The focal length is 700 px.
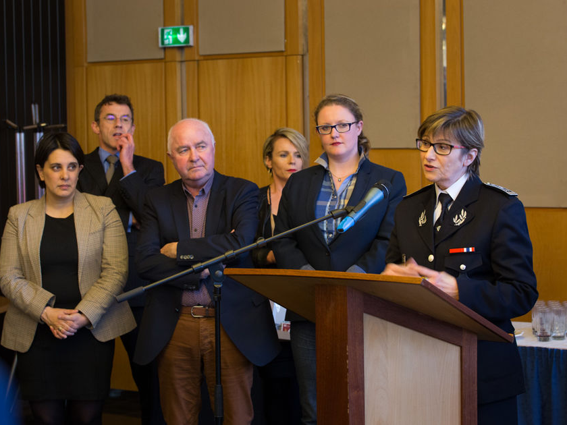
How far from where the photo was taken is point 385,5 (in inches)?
207

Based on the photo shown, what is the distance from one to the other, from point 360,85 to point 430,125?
3.18m

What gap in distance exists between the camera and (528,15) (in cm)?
486

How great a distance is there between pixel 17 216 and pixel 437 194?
198 cm

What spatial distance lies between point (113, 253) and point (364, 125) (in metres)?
2.67

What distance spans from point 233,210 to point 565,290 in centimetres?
283

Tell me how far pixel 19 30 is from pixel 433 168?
3949 millimetres

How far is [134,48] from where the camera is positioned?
5924 mm

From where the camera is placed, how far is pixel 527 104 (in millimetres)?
4900

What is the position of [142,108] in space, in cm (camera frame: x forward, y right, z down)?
(595, -119, -88)

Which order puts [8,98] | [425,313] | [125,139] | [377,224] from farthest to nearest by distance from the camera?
[8,98]
[125,139]
[377,224]
[425,313]

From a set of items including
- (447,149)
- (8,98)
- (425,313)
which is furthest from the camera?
(8,98)

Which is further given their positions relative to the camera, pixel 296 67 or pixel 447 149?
pixel 296 67

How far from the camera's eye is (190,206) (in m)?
3.16

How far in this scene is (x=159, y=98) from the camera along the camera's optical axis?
5.91 m

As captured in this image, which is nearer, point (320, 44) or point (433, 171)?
point (433, 171)

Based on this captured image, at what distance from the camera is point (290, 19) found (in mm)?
5543

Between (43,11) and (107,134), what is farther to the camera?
(43,11)

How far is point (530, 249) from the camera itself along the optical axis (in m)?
2.16

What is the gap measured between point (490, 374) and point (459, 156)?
2.26ft

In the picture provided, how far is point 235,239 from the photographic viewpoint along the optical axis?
2985 mm

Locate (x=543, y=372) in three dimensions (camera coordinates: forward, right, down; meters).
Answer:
(3.04, 1.13, 0.70)

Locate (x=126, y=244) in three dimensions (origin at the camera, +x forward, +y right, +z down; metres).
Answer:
(3.34, -0.75, 0.15)
